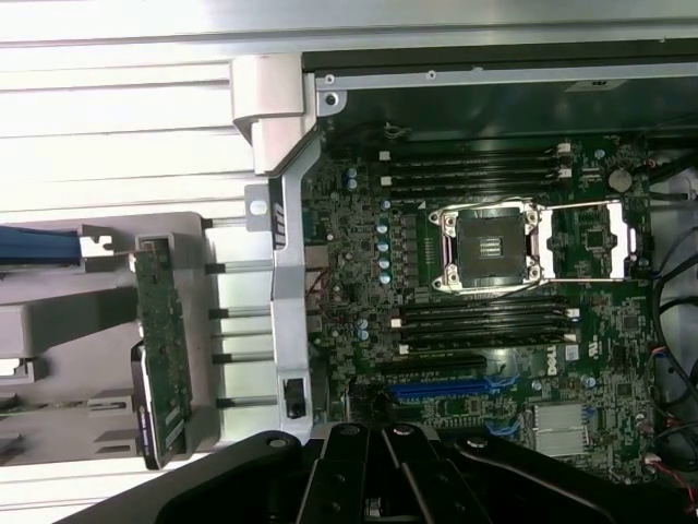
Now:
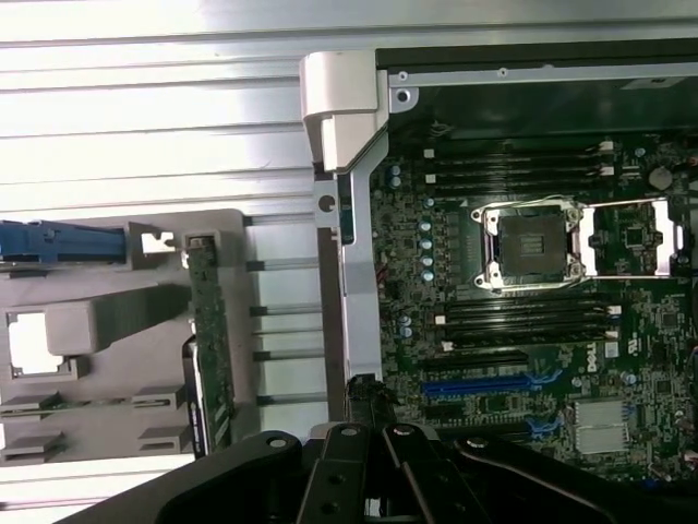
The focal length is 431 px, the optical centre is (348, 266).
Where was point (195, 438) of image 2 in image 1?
[144, 441]
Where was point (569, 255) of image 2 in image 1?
[529, 258]
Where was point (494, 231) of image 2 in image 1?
[452, 234]
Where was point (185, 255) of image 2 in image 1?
[133, 259]
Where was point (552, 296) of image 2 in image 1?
[511, 299]
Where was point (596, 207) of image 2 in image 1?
[554, 210]
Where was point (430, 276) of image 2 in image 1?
[386, 279]
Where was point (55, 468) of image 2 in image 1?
[12, 472]
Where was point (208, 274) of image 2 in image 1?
[160, 277]
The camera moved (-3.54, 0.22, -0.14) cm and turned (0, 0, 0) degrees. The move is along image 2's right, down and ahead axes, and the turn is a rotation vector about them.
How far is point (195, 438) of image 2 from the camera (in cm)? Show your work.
In image 1: (144, 441)
Lens distortion: small
Without the rotation = (144, 441) rotated by (0, 0, 0) degrees = (144, 441)
Shift in x = 144 - 195 = -51 px
Pixels from centre = 144 - 348 = -204 px
Depth = (focal length * move right - pixels from centre * move ahead) / shift = (431 * (-3.54) - (-204) * (-0.14)) / (-51) = (-1525.74 - 28.56) / (-51) = -1554.3 / (-51) = 30.5 cm
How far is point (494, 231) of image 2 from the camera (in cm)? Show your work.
In image 1: (452, 234)
Lens distortion: small
Without the rotation = (452, 234) rotated by (0, 0, 0) degrees = (452, 234)
Shift in x = 452 - 494 = -42 px
Pixels from centre = 452 - 348 = 104 px
Depth = (focal length * move right - pixels from centre * move ahead) / shift = (431 * (-3.54) - 104 * (-0.14)) / (-42) = (-1525.74 - (-14.56)) / (-42) = -1511.18 / (-42) = 36.0 cm
